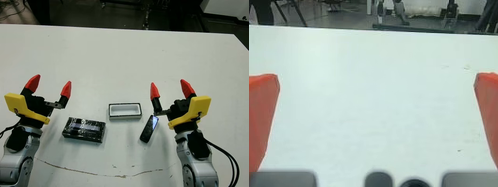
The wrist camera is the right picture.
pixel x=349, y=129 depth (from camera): 32 centimeters.
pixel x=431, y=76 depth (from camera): 46 centimeters.
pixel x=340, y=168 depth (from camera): 26 centimeters.
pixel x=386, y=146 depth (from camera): 29 centimeters.
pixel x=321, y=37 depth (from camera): 65 centimeters.
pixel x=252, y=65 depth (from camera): 49 centimeters.
